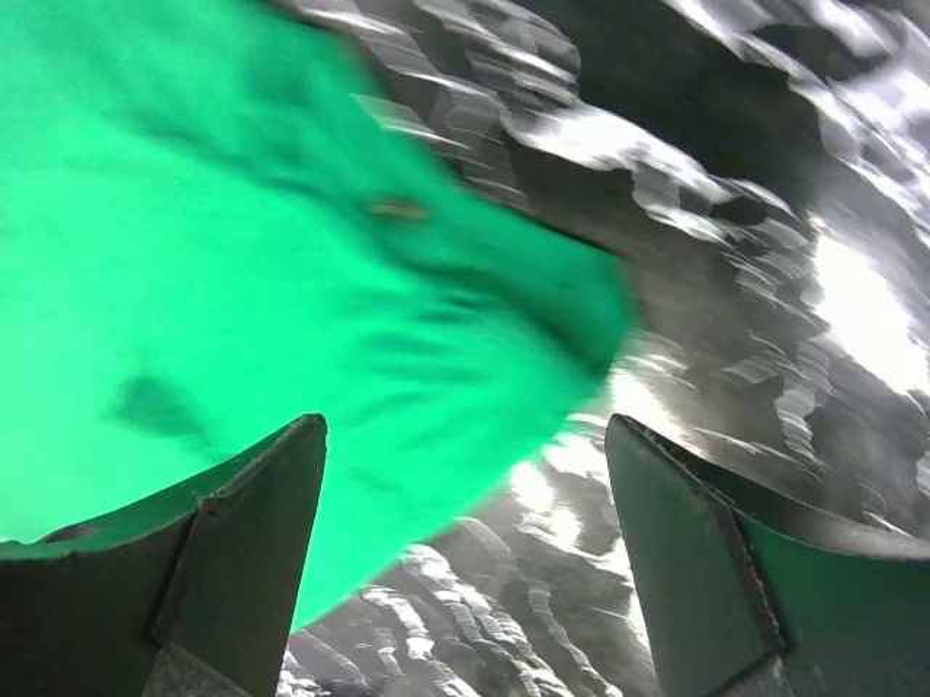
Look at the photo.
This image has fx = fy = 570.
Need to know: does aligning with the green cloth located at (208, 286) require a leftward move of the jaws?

yes

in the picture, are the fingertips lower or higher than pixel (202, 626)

higher

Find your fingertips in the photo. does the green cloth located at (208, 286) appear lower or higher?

higher

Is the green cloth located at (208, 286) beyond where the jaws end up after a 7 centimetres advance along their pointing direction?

yes

